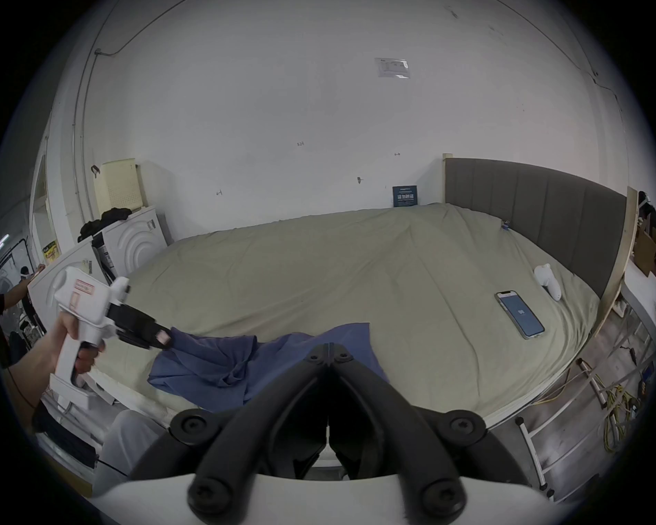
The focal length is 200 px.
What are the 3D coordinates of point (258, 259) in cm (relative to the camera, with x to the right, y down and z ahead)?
(-25.1, -1.3, 68.2)

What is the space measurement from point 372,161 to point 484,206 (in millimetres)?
724

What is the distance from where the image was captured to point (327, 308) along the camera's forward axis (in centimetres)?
41.5

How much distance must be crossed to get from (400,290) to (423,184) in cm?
107.2

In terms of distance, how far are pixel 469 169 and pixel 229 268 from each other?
4.000ft

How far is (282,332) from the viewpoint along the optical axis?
14.40 inches

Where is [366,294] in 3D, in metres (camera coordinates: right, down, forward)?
(0.089, 0.073, 0.437)

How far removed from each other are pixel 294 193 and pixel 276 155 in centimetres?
28.1

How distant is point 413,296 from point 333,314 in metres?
0.181

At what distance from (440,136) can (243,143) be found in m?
1.329

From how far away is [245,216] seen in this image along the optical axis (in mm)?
1297

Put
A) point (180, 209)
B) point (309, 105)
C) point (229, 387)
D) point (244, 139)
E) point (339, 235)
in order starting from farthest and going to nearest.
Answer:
point (180, 209) → point (244, 139) → point (309, 105) → point (339, 235) → point (229, 387)

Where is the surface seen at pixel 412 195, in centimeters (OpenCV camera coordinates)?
(58.2, -46.1, 121.2)

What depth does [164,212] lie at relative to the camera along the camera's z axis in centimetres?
126.2

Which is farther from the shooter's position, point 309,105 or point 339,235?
point 309,105

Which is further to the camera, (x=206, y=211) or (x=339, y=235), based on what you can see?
(x=206, y=211)

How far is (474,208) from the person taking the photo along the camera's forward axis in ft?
2.640

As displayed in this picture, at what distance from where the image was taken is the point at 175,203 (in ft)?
4.037

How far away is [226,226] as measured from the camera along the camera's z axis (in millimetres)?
1331

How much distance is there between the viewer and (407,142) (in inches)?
41.43

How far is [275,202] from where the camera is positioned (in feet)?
4.115

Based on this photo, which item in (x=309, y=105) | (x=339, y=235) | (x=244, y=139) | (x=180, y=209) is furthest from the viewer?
(x=180, y=209)

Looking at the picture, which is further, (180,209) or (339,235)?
(180,209)
